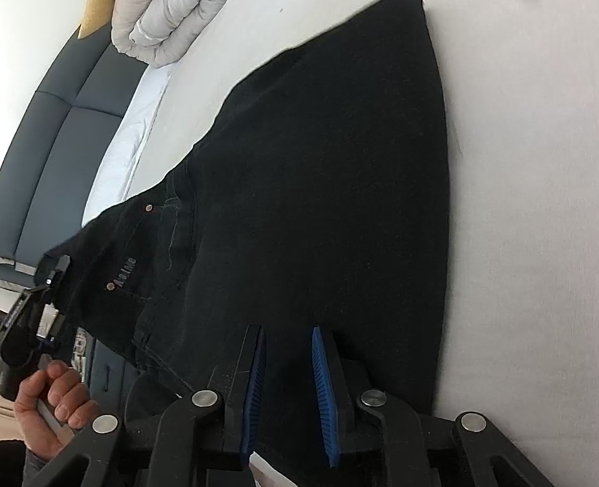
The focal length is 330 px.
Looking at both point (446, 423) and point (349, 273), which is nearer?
point (446, 423)

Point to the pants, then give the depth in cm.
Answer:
[324, 184], 15.0 cm

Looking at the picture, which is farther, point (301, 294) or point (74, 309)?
point (74, 309)

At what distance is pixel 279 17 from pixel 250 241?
312 millimetres

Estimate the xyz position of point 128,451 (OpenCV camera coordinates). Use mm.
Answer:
(-41, 49, 60)

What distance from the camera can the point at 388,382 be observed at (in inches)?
4.08

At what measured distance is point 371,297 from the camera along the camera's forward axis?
0.119 metres

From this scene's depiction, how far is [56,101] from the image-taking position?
1460mm

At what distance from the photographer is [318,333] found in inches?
4.59

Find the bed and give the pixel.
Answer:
[591, 227]

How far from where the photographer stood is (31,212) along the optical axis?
1369 millimetres

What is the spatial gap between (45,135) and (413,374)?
2118mm

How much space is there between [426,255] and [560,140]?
63mm

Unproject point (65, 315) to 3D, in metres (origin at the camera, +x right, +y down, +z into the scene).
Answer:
(-0.269, 0.081, 0.305)

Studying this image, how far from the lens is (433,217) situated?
11.0 cm

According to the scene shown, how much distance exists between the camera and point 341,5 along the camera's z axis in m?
0.220

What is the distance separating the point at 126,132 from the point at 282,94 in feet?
4.754

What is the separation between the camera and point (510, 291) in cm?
8.1

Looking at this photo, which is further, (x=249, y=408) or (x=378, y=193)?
(x=378, y=193)
